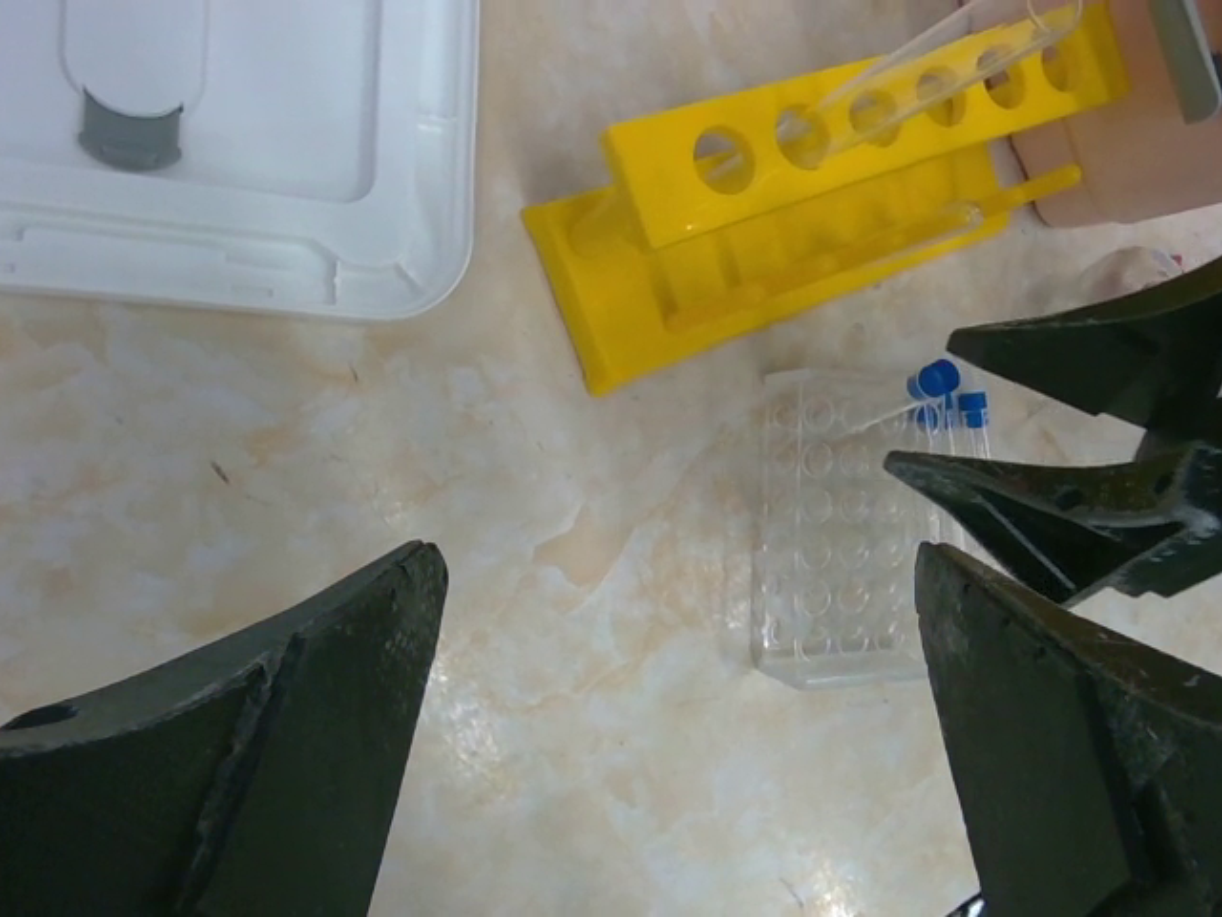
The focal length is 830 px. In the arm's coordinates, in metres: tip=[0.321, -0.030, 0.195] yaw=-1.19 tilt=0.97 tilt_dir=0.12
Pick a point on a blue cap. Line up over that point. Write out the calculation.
Blue cap: pixel (934, 381)
Spot straight below the gripper: (509, 533)
Gap right in the picture ≈ 0.138 m
Gap up in the picture ≈ 0.055 m
Picture right, in the arm's axes = (cos(yaw), sin(yaw)) = (cos(-1.19), sin(-1.19)) = (0.372, -0.928)
Picture up, in the arm's axes = (-sin(yaw), cos(yaw)) = (0.928, 0.372)
Move = gap right × picture right + gap up × picture up = 0.138 × (0.372, -0.928) + 0.055 × (0.928, 0.372) = (0.102, -0.108) m
Goal = tip + move = (0.321, -0.030) + (0.102, -0.108) = (0.423, -0.138) m
Distance to move = √(0.102² + (-0.108)²) = 0.149 m
Lined up before the move (within 0.02 m)? 0.149 ≥ 0.02, so no
